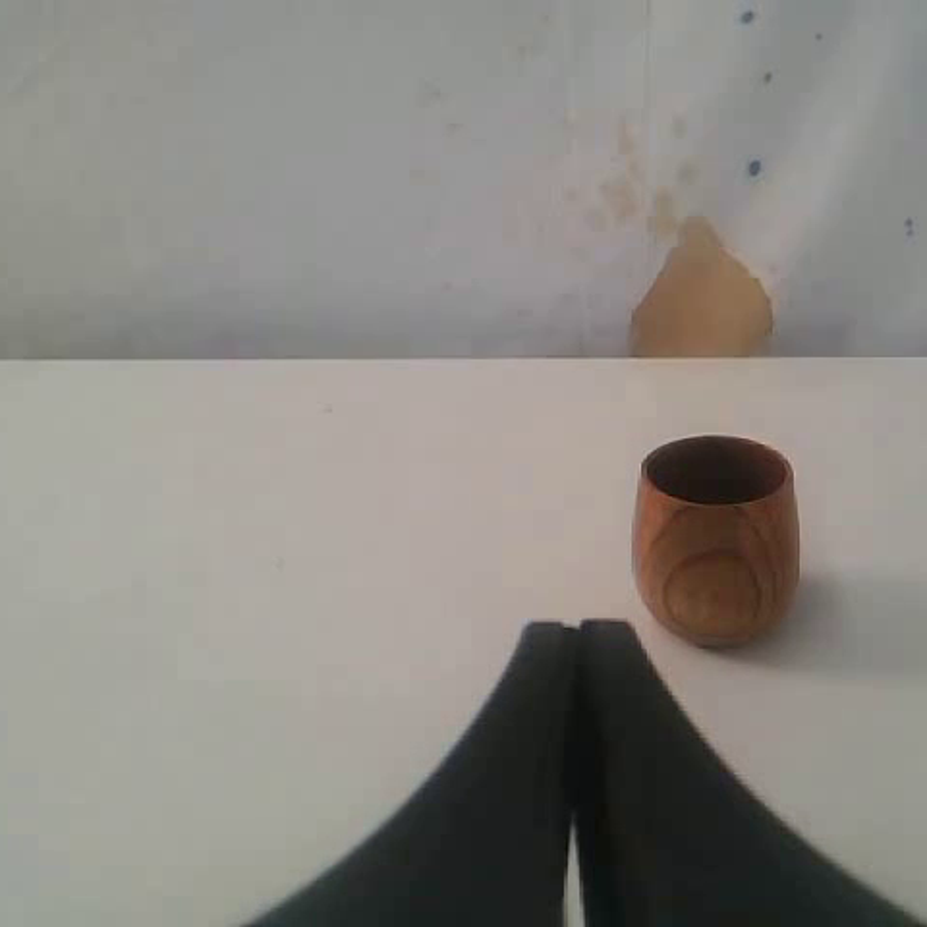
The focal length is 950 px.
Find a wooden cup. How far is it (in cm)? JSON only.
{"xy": [715, 522], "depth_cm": 39.4}
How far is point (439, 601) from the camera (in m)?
0.469
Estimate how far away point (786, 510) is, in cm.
41.0
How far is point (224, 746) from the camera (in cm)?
38.4
